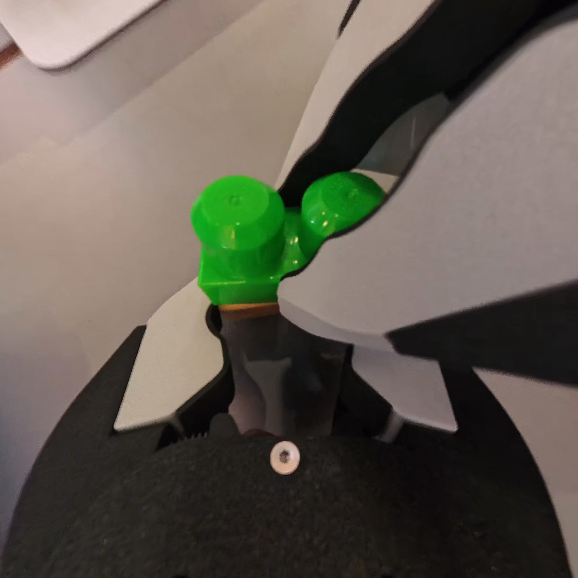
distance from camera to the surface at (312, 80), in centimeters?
Somewhere near 17.4 cm.
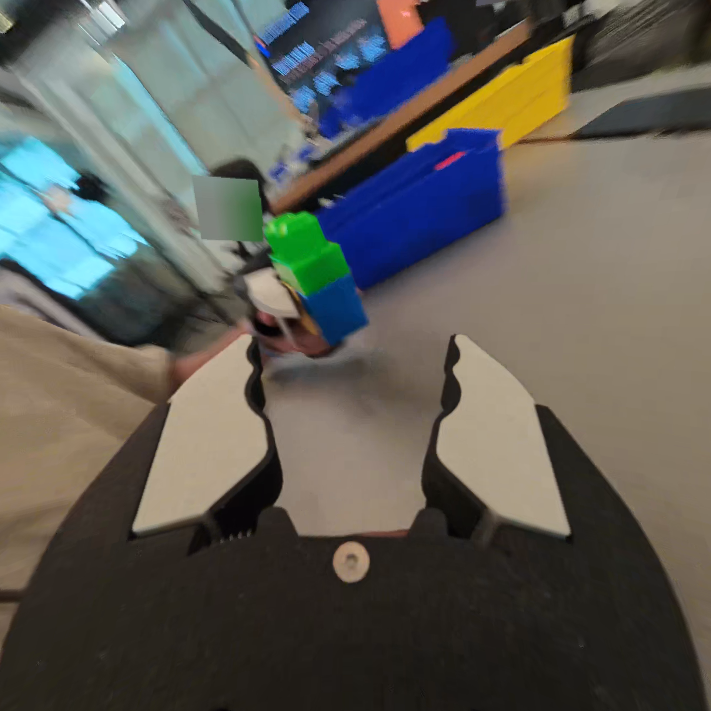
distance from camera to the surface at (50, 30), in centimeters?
Somewhere near 301.3 cm.
